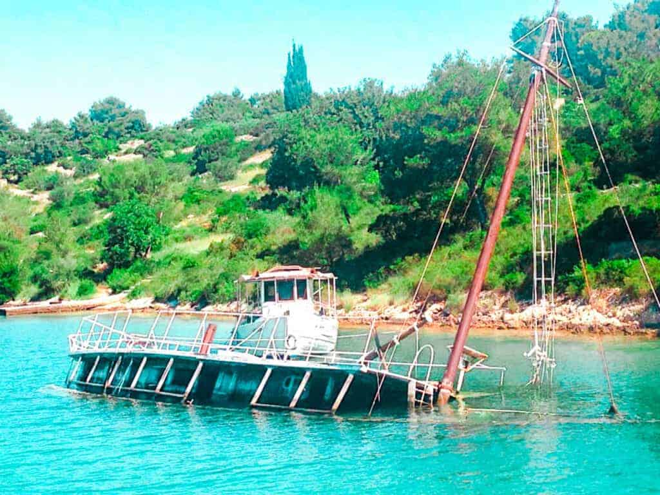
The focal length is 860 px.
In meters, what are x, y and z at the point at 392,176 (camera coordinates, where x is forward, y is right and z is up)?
(70.62, 5.14, 5.77)

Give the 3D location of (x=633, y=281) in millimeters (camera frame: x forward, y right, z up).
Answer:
(50125, 17632, -1963)

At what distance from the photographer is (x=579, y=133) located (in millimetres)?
77000

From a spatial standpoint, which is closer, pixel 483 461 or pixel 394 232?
pixel 483 461

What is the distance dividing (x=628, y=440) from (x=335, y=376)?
1049cm

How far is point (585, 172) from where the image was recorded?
7044 centimetres

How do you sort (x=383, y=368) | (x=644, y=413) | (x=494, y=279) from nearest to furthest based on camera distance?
(x=644, y=413), (x=383, y=368), (x=494, y=279)

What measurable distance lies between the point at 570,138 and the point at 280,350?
50992 mm

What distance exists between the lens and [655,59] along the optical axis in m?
74.3

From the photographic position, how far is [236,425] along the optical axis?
3097cm

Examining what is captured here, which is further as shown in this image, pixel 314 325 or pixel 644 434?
pixel 314 325

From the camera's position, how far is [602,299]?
51375 mm

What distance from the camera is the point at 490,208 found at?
70.2 meters

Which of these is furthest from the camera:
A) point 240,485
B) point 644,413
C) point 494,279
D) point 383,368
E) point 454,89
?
point 454,89

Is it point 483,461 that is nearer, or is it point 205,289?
point 483,461

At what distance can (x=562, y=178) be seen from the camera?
6788 cm

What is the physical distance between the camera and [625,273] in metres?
51.2

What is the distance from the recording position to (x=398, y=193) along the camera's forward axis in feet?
231

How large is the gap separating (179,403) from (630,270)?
29.0 m

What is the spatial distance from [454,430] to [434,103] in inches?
1836

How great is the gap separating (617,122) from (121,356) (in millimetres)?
43700

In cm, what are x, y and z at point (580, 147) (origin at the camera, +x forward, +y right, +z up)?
(7462, 2163, 866)

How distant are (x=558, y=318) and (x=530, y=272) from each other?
5.45m
